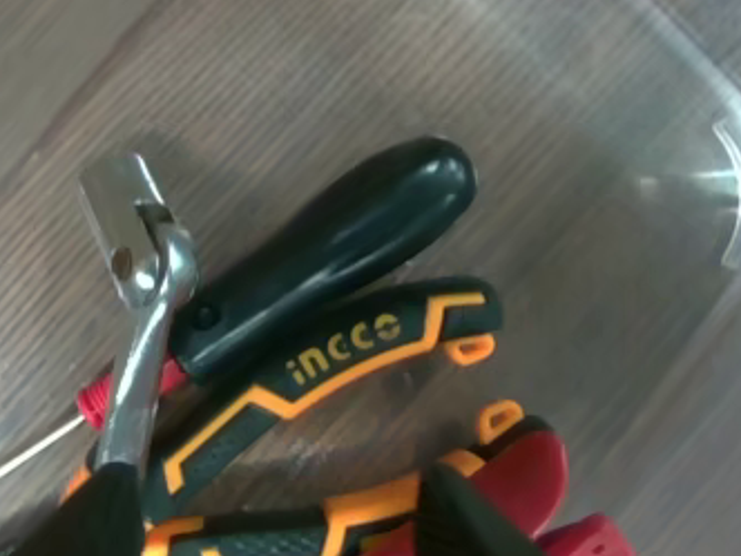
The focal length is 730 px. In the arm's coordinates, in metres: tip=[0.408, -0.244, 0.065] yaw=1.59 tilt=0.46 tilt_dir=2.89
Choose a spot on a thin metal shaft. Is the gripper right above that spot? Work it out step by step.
Thin metal shaft: at (43, 443)
Where the gripper would land: (246, 401)
Offset right in the picture ≈ -0.044 m
Offset up in the picture ≈ -0.013 m
Picture right, in the arm's axes = (cos(yaw), sin(yaw)) = (cos(1.59), sin(1.59)) = (-0.019, 1.000)
Picture up, in the arm's axes = (-sin(yaw), cos(yaw)) = (-1.000, -0.019)
Move = offset right × picture right + offset up × picture up = -0.044 × (-0.019, 1.000) + (-0.013) × (-1.000, -0.019) = (0.014, -0.044) m
New position = tip + move = (0.408, -0.244) + (0.014, -0.044) = (0.422, -0.288) m
Length of the move = √(0.014² + (-0.044)²) = 0.046 m
Lined up (within 0.02 m)? 0.046 ≥ 0.02, so no
